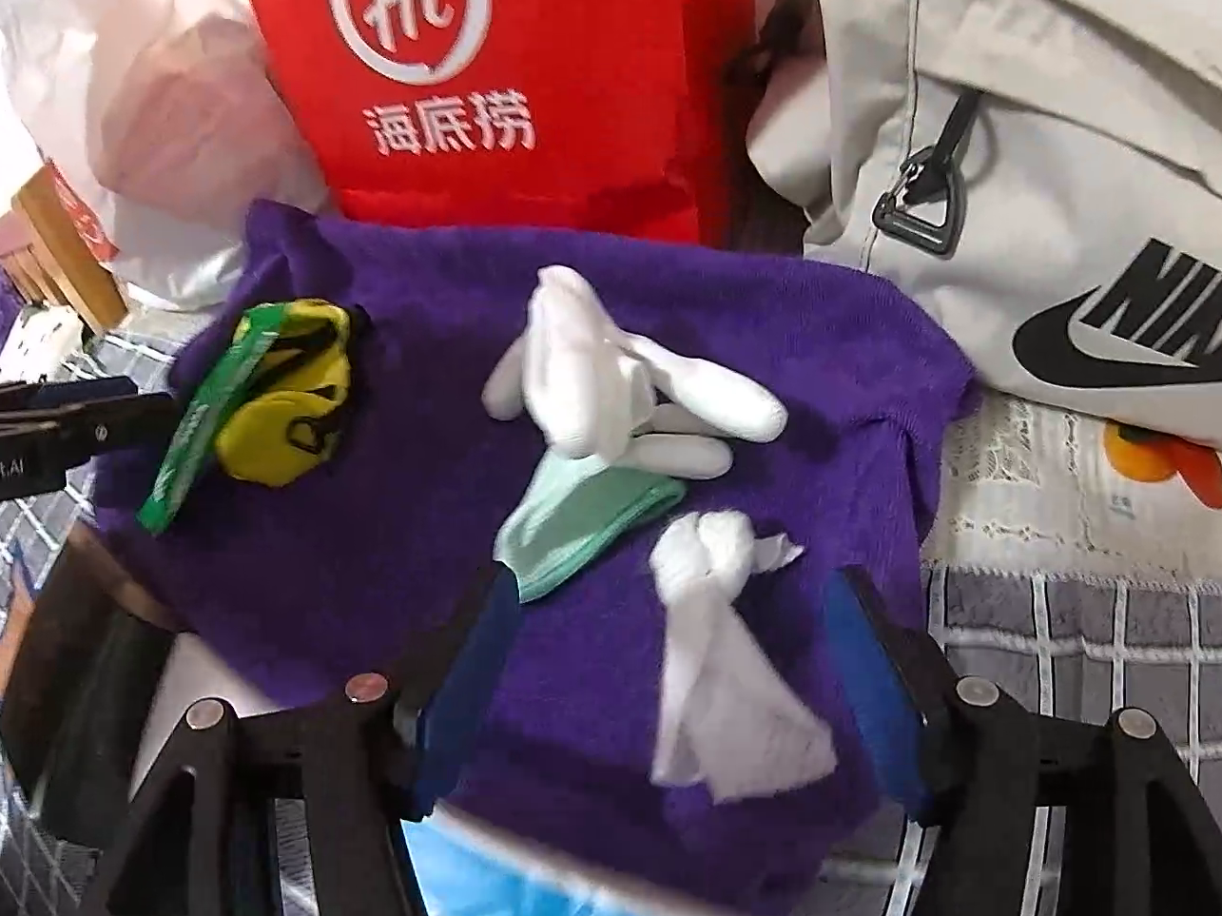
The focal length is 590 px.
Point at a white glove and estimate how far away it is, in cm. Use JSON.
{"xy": [589, 382], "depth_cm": 16.1}
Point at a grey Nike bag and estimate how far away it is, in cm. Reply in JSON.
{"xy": [1148, 228], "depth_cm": 14.4}
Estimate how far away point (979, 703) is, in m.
0.069
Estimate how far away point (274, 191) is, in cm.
27.3
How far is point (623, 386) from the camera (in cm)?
17.0
